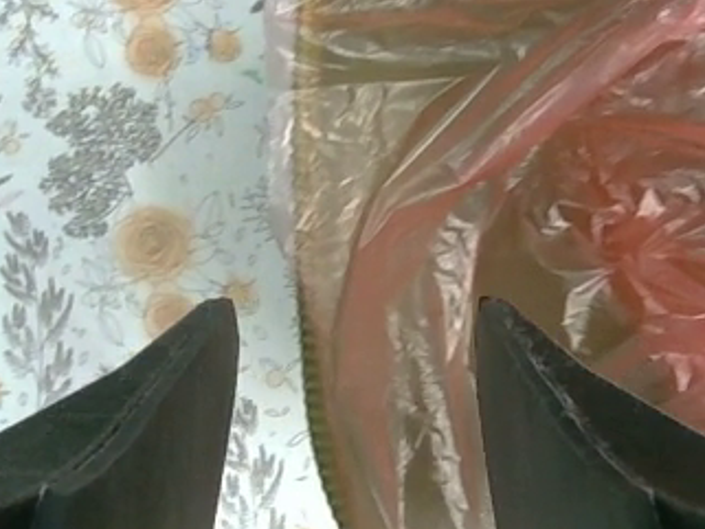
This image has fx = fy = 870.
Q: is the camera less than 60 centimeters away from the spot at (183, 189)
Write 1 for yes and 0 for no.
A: 1
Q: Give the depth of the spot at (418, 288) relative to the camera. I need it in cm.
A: Approximately 18.4 centimeters
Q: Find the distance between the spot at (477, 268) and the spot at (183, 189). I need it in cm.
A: Approximately 30.5 centimeters
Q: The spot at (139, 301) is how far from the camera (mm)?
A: Approximately 466 millimeters
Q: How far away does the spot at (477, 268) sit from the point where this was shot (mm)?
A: Approximately 193 millimeters
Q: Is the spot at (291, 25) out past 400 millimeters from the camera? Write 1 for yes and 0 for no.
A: 0
